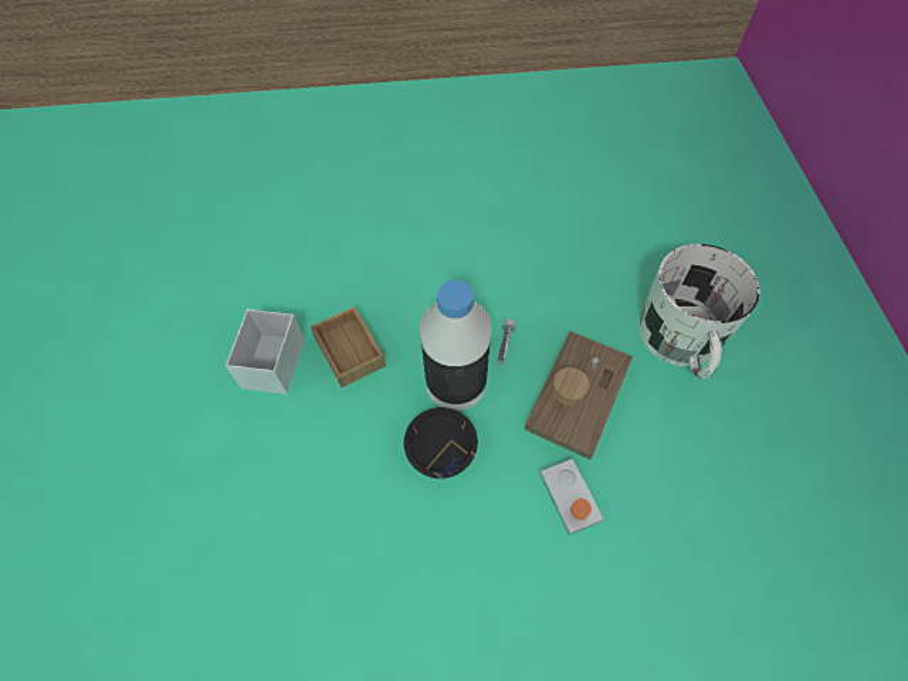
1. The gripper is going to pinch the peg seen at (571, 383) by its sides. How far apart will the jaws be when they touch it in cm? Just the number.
3.5
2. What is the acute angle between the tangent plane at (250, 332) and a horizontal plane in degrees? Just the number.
90
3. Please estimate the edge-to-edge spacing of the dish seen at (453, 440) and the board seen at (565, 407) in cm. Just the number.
4.9
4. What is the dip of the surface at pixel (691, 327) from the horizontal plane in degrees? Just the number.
89
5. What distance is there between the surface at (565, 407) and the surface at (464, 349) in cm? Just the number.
14.5
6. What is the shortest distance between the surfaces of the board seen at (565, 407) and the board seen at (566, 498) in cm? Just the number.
1.0
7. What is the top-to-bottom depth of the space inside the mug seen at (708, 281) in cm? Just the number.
8.9
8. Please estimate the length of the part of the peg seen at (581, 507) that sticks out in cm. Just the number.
1.1
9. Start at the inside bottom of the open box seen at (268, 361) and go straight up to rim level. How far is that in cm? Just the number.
4.8
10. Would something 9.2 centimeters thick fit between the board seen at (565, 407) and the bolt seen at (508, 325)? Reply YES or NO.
NO
